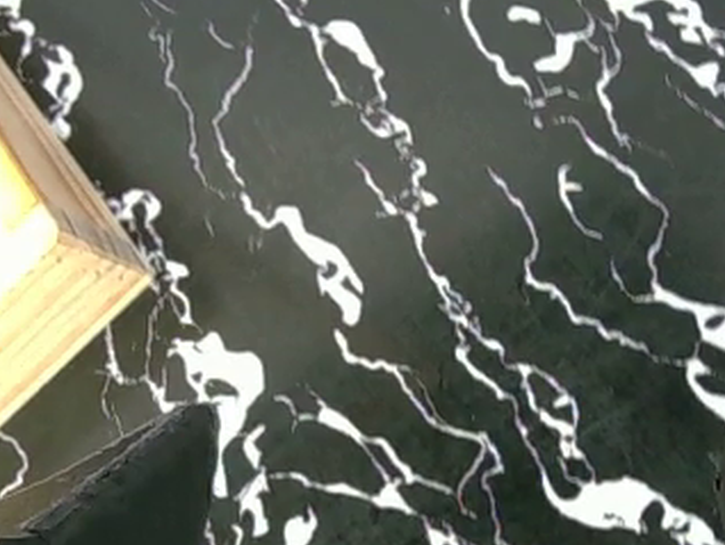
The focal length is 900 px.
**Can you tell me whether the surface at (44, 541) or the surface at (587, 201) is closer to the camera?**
The surface at (44, 541).

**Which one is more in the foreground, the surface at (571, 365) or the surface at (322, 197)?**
The surface at (571, 365).

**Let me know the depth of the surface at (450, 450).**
11.1 in.

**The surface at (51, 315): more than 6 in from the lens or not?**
Yes.

